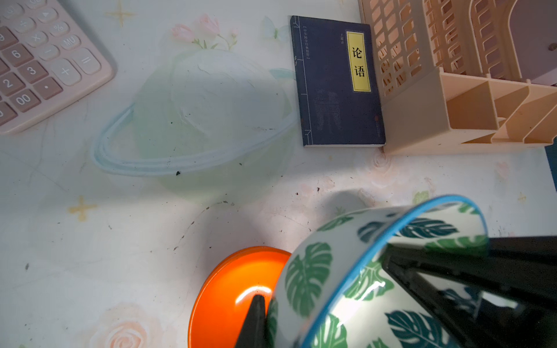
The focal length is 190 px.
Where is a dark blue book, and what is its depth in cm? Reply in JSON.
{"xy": [341, 115], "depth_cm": 28.3}
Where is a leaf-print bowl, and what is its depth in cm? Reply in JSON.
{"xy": [331, 299], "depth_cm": 5.7}
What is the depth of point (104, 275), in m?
0.20
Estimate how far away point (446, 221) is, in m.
0.10
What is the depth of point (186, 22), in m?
0.25
